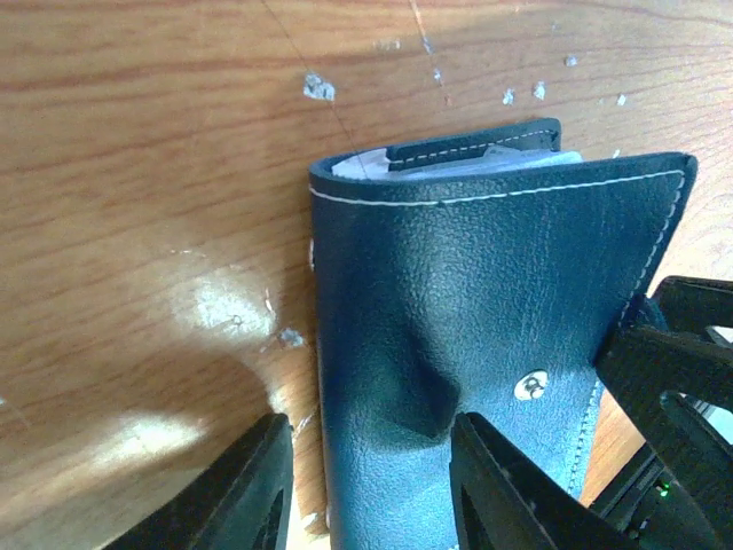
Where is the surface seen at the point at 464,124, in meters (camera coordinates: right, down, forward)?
(0.022, -0.033, 0.098)

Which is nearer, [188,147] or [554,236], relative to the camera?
[188,147]

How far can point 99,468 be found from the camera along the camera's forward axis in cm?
7.4

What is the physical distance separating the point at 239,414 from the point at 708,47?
0.656 feet

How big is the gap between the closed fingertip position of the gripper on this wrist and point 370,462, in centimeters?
0.7

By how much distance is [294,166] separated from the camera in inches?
3.01

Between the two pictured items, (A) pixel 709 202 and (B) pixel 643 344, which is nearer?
(B) pixel 643 344

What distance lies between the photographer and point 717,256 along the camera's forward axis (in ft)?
0.908

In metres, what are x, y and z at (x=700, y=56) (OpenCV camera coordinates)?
(0.122, -0.079, 0.160)

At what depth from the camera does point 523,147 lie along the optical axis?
0.108 m

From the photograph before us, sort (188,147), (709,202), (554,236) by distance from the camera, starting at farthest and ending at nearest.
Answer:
(709,202)
(554,236)
(188,147)

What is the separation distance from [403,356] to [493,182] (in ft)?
0.118

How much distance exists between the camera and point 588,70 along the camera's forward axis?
0.394 ft

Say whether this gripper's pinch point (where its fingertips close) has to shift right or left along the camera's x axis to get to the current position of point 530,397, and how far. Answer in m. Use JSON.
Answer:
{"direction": "right", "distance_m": 0.040}

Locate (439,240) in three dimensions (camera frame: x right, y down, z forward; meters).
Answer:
(0.013, -0.006, 0.077)

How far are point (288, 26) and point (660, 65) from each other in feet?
0.447

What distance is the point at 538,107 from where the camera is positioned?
0.112 metres

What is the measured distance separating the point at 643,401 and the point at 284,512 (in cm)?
8.3

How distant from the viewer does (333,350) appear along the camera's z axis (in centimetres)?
8.7

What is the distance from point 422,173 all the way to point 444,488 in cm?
7.8

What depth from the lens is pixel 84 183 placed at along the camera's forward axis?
5.8cm

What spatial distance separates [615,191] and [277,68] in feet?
0.223

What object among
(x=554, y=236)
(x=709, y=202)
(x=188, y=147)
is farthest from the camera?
(x=709, y=202)

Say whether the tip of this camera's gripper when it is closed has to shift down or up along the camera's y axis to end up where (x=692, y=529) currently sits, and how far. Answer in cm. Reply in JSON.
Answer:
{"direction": "down", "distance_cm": 15.8}

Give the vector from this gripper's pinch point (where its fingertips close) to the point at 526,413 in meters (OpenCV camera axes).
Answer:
(0.039, -0.001, 0.016)

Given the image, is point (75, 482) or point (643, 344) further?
point (643, 344)

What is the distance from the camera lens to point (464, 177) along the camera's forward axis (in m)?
0.075
